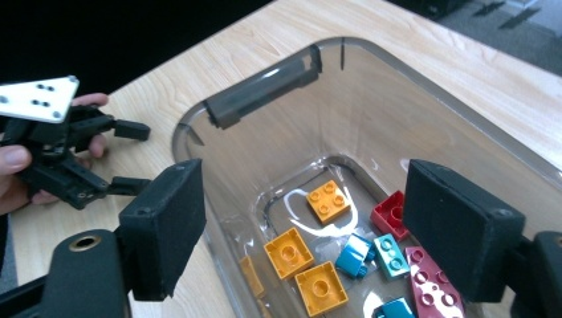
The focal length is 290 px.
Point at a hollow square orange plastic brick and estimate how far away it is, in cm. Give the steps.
Location: (288, 252)
Opposite edges: (278, 237), (299, 271)
Size in pixels = √((299 - 278)² + (271 - 237)²) = 40 px
Actual size ≈ 3.3 cm
Depth = focal length × actual size / size in pixels = 290 × 3.3 / 40 = 23.9 cm
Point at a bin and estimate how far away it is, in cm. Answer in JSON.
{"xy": [333, 117], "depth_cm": 27.3}
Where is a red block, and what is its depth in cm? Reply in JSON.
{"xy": [385, 215], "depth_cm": 25.3}
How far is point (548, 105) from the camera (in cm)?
30.4
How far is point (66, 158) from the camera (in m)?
0.29
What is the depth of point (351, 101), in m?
0.25
